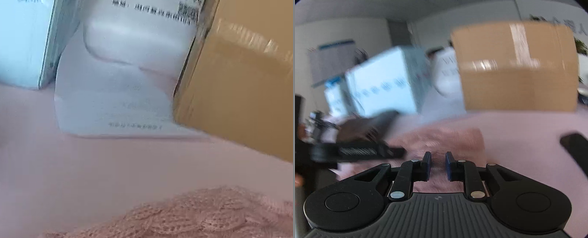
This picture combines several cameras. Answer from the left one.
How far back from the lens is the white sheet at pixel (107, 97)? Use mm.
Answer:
477 mm
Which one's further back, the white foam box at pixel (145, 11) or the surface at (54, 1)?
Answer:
The white foam box at pixel (145, 11)
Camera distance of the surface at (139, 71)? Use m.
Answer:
0.631 m
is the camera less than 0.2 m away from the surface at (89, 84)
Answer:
No
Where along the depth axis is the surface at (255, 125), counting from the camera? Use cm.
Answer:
45.8 cm
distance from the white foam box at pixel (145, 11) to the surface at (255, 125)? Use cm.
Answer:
31.4 cm
